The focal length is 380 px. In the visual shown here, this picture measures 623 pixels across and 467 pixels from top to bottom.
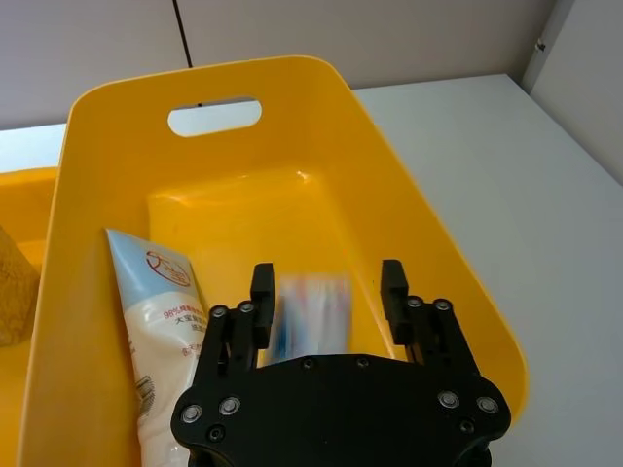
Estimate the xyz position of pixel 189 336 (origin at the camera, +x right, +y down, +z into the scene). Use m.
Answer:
(-0.076, 0.064, 0.233)

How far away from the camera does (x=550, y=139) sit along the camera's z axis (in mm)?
454

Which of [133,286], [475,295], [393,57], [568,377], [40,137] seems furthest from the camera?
[393,57]

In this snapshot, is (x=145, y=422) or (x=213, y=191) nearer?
(x=145, y=422)

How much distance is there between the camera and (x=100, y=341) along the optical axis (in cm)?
21.5

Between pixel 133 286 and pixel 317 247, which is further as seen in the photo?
pixel 317 247

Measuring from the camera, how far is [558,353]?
0.29m

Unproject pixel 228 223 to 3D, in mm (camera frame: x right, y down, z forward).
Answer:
(-79, -8, 355)

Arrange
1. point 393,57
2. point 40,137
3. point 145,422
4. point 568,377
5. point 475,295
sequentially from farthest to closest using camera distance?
point 393,57
point 40,137
point 568,377
point 145,422
point 475,295

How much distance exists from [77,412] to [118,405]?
0.142 ft

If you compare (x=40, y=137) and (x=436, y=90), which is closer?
(x=40, y=137)

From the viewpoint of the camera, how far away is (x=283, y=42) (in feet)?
1.41

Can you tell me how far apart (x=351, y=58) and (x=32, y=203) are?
36.7cm

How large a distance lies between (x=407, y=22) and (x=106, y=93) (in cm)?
33.7

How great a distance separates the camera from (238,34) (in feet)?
1.36

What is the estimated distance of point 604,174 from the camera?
0.42 metres

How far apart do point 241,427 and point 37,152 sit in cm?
44.0

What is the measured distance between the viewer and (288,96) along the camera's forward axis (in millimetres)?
339

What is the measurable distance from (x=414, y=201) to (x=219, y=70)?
183mm

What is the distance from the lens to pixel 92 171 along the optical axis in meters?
0.27

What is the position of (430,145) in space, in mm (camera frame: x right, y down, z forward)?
(133, -98, 432)

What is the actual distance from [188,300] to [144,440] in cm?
8.4

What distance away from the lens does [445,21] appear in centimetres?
44.5
